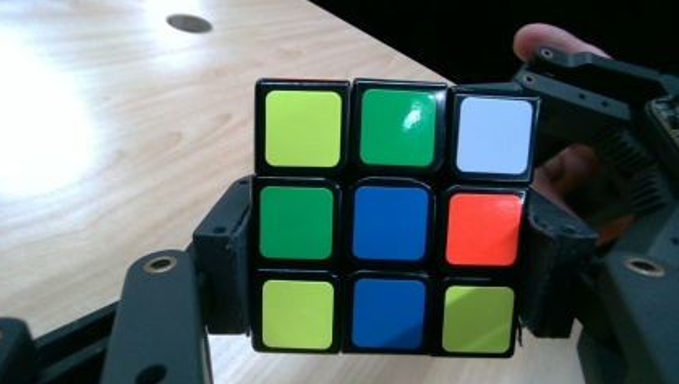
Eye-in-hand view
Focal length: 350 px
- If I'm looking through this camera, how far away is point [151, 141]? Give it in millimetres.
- I'd say 251 mm.
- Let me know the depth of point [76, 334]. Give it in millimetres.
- About 63 mm.
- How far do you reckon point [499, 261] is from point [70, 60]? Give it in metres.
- Best guess: 0.356 m.
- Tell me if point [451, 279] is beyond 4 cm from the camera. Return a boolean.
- true
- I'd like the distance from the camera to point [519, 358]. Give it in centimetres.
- Point [519, 358] sits about 21.1 cm away.
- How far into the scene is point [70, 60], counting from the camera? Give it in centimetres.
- Looks like 28.9 cm.
